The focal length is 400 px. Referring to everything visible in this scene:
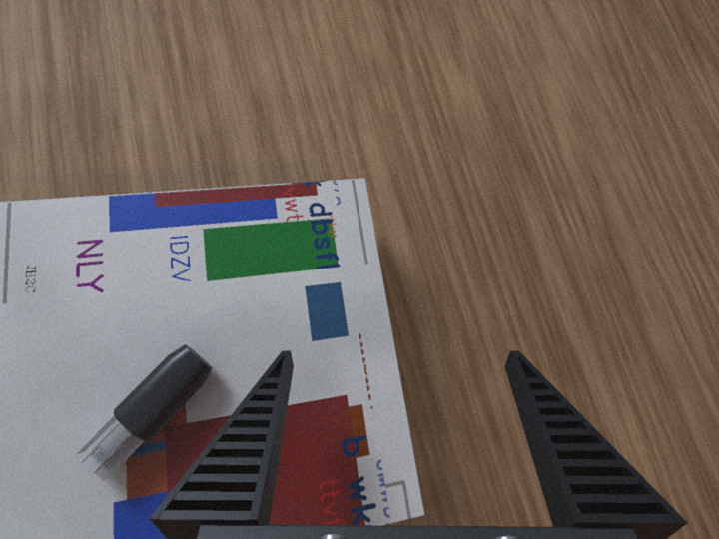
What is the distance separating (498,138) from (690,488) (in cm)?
20.8

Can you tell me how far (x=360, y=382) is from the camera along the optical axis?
0.152 m

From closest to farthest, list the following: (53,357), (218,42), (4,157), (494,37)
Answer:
1. (53,357)
2. (4,157)
3. (218,42)
4. (494,37)

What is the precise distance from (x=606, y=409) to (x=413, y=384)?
4.02 inches

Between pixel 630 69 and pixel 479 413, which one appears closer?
pixel 479 413

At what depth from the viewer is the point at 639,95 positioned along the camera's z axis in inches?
10.47

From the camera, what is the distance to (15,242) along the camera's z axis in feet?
0.474

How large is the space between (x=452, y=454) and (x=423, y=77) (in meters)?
0.207

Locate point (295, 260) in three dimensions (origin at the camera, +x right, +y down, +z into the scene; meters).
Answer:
(-0.026, -0.004, 0.160)

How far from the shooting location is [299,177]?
0.685 feet

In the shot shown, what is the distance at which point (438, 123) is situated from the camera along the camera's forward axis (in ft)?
0.763

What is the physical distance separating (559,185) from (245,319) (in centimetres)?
19.4

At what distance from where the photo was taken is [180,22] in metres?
0.221

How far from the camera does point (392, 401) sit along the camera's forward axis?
15.3 centimetres

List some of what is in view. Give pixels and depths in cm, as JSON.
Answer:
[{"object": "plug", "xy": [145, 411], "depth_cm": 12.7}, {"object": "book", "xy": [222, 302], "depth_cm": 15.1}]

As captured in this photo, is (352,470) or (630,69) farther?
(630,69)

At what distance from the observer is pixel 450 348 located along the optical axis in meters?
0.199

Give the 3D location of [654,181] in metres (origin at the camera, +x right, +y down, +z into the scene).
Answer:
(0.183, -0.055, 0.249)
